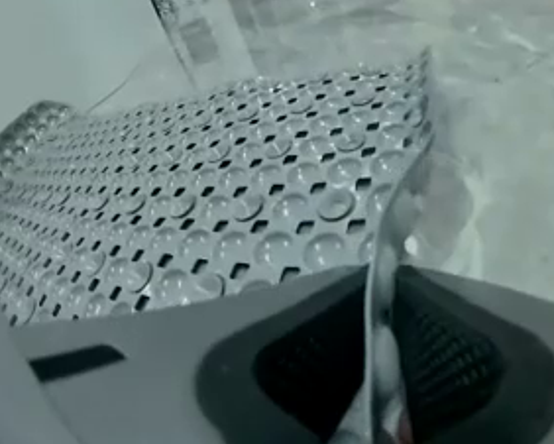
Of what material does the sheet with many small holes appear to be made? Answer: Flexible plastic or rubber
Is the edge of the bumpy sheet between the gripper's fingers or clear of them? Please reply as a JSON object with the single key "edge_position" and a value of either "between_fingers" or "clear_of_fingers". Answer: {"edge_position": "between_fingers"}
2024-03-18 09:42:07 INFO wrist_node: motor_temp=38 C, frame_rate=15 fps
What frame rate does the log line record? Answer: The log line records a frame rate of 15 fps.
Along the viewing direction, how far away is the point at (262, 18)? Answer in centimeters. Reply in plain English. Answer: The point at (262, 18) appears at a camera distance of 63.3 centimeters.
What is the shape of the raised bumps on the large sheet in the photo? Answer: Round domes
